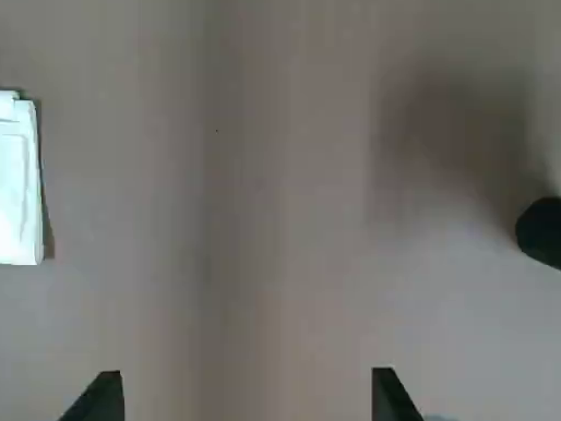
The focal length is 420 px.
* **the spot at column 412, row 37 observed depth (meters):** 0.591
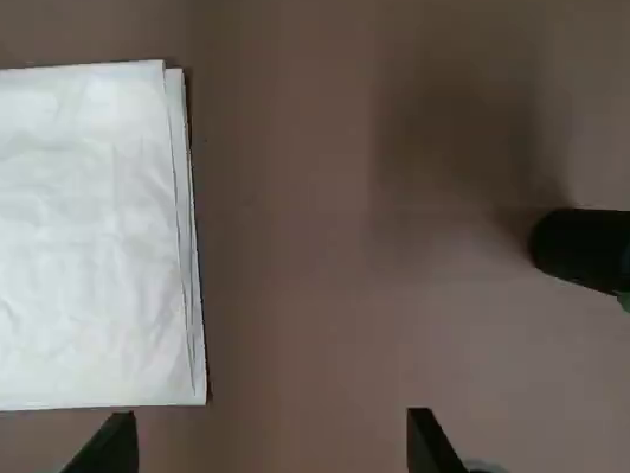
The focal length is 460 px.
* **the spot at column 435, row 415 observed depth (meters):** 0.651
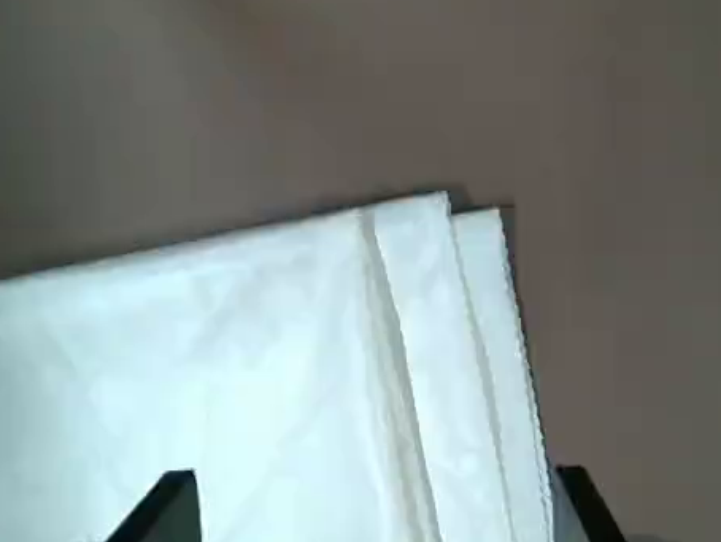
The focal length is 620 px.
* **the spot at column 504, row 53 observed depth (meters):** 0.284
